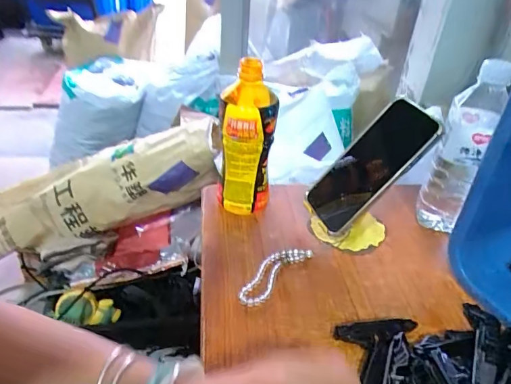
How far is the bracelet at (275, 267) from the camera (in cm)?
44.4
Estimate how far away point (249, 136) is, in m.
0.471
